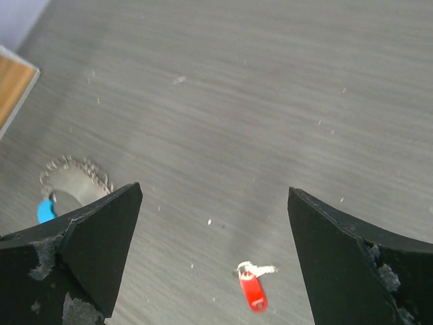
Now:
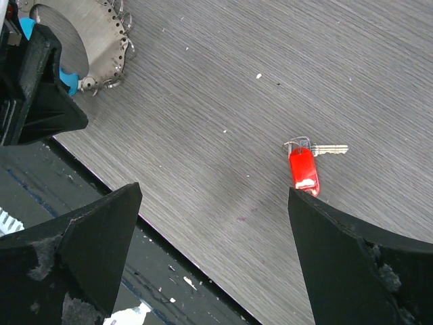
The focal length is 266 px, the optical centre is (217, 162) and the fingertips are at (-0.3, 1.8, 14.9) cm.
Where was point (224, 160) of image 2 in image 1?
[194, 289]
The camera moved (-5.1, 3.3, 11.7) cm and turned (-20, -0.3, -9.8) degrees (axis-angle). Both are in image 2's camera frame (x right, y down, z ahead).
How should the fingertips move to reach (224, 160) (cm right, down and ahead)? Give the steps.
In image 1: (194, 289)
Lens distortion: small
Corrected for the turn = (194, 289) rotated by (20, 0.3, 9.8) degrees = (186, 183)
Disparity in x = 186 − 224 = -38 px
Pixels from centre = 186 − 217 = -31 px
Depth = (focal length × move right − pixels from centre × move ahead) / disparity = (266 × (-5.1) − (-31) × 11.7) / (-38) = (-1356.6 − (-362.7)) / (-38) = -993.9 / (-38) = 26.2 cm
Right of the camera = (x − centre x) × depth / focal length = (224 − 217) × 26.2 / 266 = 0.7 cm
Down from the camera = (y − centre y) × depth / focal length = (160 − 162) × 26.2 / 266 = -0.2 cm
Offset = (right, down, depth) − fingertips = (0.7, -0.2, 26.2) − (-0.3, 1.8, 14.9) = (1.0, -2.0, 11.3) cm
Would the fingertips close on that exact spot? no
